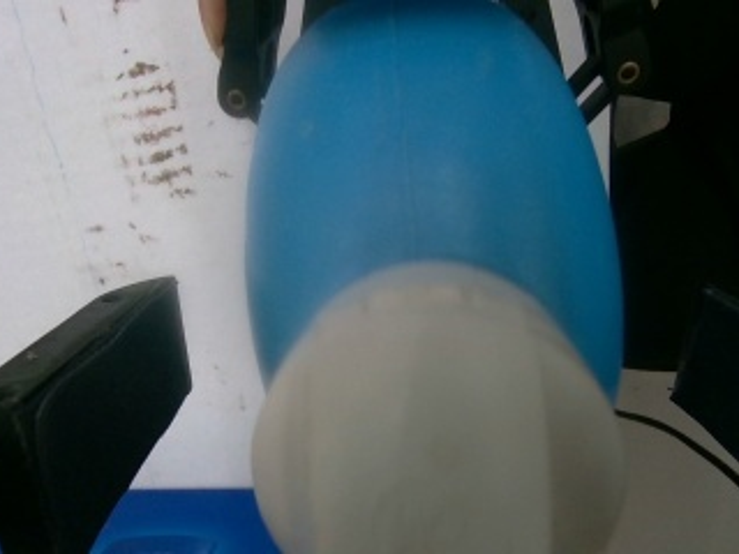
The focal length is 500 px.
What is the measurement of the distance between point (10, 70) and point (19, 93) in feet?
0.039

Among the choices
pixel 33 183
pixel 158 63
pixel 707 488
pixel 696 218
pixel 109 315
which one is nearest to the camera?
pixel 109 315

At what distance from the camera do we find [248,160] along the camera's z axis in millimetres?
275

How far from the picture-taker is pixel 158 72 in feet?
0.874

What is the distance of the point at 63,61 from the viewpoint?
0.270 meters

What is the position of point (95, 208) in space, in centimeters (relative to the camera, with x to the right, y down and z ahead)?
(-15.8, -3.9, 29.2)

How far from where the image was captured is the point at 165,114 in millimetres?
272

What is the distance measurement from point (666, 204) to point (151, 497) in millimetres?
430

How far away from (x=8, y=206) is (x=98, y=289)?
6.9 cm

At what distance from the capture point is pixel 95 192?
0.289m

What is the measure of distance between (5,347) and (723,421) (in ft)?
1.257

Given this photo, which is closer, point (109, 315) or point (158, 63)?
point (109, 315)

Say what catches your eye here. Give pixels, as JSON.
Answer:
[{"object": "white cap", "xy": [435, 416]}]

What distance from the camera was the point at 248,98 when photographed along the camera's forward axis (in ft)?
0.421

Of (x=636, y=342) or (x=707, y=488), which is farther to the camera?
(x=707, y=488)

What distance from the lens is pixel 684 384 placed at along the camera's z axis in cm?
8.5

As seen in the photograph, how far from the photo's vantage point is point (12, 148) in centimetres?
28.7

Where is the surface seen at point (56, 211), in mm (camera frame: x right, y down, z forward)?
(-182, -38, 295)
